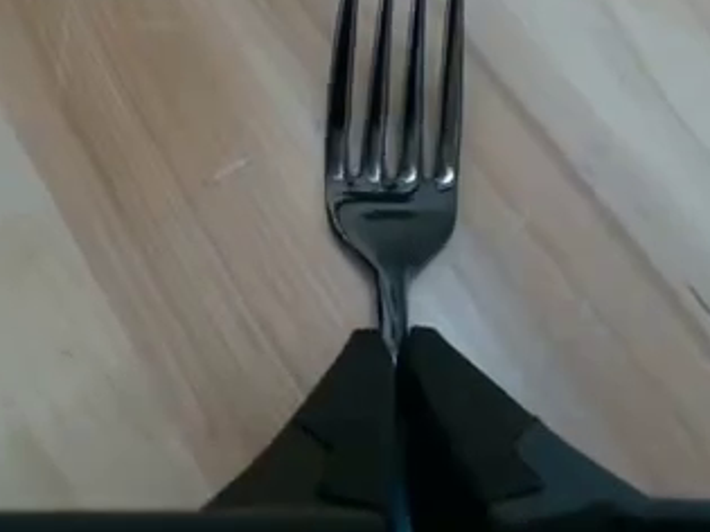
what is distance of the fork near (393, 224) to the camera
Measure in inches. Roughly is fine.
About 4 in.
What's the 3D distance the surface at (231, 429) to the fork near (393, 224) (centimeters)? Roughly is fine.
About 3 cm.
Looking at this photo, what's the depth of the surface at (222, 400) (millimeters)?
About 92 mm.
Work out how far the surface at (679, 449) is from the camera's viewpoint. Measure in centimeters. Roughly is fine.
About 10 cm.
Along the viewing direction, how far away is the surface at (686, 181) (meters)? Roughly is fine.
About 0.10 m.
